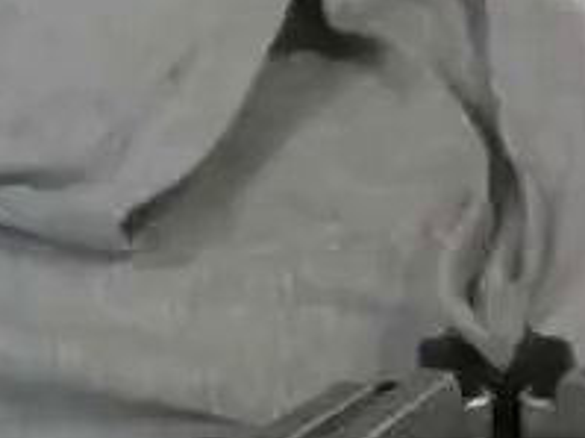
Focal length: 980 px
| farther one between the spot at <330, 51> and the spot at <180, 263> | The spot at <330, 51> |
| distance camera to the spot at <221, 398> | 224 mm |
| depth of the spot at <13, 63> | 337 mm |
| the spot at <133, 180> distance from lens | 277 mm |
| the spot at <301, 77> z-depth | 322 mm |
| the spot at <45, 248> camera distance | 266 mm |
